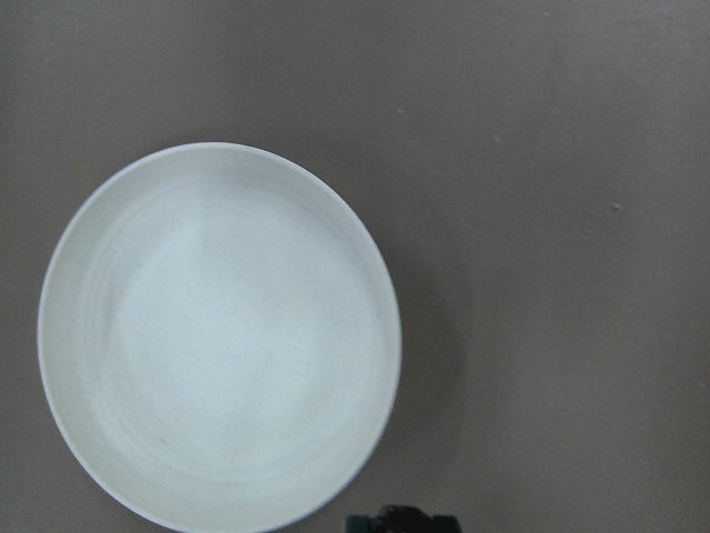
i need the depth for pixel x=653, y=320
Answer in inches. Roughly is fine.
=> 10 in
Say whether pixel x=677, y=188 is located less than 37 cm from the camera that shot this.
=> yes
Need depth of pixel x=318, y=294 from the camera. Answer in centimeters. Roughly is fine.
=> 28 cm
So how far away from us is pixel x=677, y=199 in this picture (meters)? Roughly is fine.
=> 0.25 m
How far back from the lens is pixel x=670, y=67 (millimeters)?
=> 250 mm
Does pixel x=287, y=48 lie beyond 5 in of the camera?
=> yes
